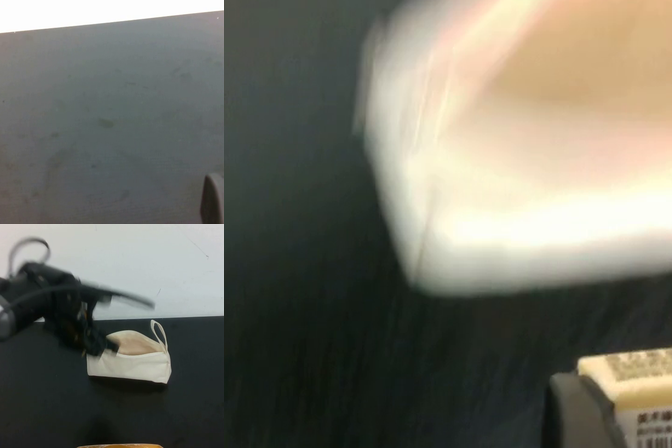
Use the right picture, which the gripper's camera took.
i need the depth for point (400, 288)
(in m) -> ~0.283m
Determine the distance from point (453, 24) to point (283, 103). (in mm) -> ~72mm
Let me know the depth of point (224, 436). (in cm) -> ~27.9cm
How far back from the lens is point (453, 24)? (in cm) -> ~28.4cm
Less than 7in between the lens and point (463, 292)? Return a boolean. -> false
